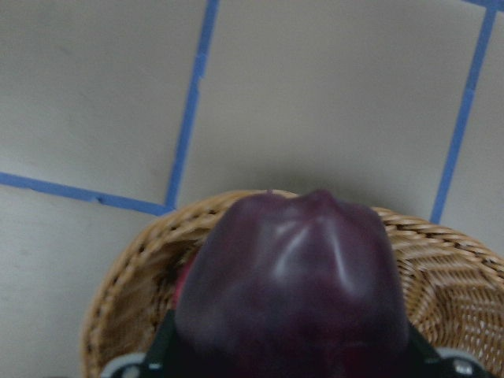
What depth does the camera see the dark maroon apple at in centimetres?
The dark maroon apple sits about 14.1 centimetres away.
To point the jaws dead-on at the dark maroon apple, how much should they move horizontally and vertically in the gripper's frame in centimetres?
Move 0.3 centimetres to the right and 1.9 centimetres up to align with the dark maroon apple.
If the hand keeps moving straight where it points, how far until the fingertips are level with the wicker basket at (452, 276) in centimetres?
Something like 14.3 centimetres.
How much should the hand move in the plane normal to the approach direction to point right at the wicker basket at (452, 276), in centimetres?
Aligning the claw with the wicker basket at (452, 276) in the gripper's frame takes 15.2 centimetres to the right and 2.9 centimetres down.
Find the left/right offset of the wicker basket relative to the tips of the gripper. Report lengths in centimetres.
It's 15.2 centimetres to the right.
